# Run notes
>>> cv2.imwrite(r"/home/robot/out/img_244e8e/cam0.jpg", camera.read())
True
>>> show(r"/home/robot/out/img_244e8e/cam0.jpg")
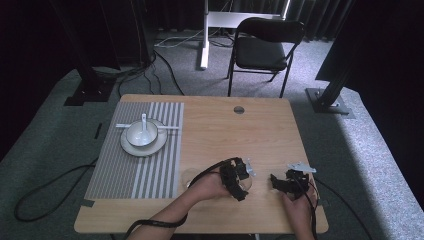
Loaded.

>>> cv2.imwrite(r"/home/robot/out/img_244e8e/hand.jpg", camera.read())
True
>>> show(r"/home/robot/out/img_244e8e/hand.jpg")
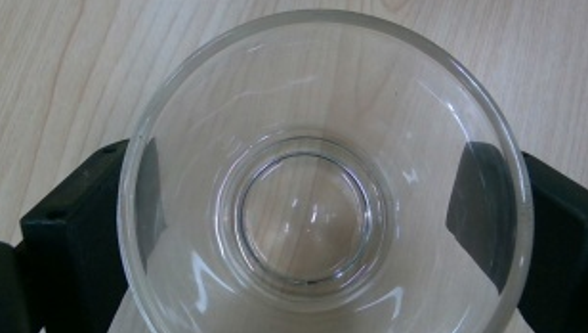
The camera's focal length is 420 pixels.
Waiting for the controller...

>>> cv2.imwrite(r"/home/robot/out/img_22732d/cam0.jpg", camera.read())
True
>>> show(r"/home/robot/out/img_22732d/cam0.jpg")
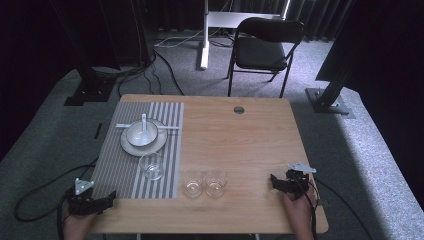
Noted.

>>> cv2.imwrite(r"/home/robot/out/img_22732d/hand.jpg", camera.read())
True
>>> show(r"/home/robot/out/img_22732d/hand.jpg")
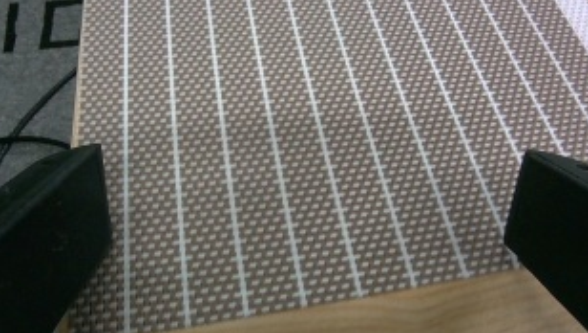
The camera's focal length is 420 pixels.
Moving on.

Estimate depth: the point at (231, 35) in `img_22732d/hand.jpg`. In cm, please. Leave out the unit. 12.4
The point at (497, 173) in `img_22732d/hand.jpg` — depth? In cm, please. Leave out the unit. 11.2
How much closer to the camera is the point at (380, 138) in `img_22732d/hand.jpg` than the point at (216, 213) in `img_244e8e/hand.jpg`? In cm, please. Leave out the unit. 3.0
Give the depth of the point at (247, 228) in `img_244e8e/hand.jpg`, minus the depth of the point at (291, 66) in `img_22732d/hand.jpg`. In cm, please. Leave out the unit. 2.4
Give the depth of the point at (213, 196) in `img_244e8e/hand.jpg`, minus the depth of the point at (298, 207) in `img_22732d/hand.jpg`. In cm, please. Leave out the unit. 4.2
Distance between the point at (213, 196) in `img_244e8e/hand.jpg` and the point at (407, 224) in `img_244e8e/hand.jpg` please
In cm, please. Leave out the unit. 6.7
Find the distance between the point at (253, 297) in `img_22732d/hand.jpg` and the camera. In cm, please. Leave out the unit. 9.3
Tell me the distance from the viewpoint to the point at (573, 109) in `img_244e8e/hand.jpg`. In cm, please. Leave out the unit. 16.3
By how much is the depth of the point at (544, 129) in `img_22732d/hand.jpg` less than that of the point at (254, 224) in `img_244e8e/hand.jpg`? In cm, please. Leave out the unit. 2.8
